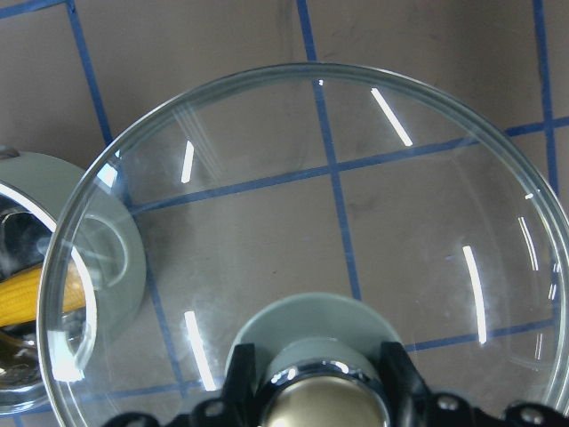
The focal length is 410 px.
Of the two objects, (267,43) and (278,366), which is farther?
(267,43)

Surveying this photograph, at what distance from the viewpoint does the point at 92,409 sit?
0.205 m

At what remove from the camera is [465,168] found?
36.8cm

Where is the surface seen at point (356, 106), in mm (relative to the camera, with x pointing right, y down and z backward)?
(67, -106, -416)

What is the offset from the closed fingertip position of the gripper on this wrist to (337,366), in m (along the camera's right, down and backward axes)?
(0.004, -0.010, 0.028)

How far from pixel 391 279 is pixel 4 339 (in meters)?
0.451

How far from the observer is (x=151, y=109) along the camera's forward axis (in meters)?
0.459

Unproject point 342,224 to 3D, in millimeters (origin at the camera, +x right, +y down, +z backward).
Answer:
(61, 16, -478)

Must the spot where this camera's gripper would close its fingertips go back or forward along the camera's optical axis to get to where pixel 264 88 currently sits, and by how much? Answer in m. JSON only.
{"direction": "forward", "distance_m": 0.029}

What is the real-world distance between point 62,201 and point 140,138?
22.7 cm

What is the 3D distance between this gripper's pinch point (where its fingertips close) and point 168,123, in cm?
12.4

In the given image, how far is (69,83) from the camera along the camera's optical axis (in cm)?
45.5

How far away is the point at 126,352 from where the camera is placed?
519 mm

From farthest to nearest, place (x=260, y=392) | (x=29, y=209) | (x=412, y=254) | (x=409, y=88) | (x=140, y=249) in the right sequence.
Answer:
(x=412, y=254) > (x=140, y=249) > (x=29, y=209) > (x=409, y=88) > (x=260, y=392)

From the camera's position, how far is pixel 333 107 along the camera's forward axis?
0.428 m

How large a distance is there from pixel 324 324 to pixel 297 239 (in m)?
0.331

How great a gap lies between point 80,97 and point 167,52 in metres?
0.112

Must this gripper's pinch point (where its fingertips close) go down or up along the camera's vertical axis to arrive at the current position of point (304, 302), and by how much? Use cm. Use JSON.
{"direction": "up", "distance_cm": 2.5}

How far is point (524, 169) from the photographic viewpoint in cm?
17.8

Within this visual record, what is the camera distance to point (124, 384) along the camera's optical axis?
51.4 centimetres

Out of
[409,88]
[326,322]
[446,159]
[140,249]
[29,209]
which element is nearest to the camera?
[326,322]

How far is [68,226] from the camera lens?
0.633 ft

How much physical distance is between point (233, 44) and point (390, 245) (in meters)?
0.285

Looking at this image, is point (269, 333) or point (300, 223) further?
point (300, 223)

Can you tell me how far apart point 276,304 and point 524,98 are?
413mm

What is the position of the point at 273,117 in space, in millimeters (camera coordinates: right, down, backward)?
(-17, -94, -418)

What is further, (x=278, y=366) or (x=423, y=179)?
(x=423, y=179)
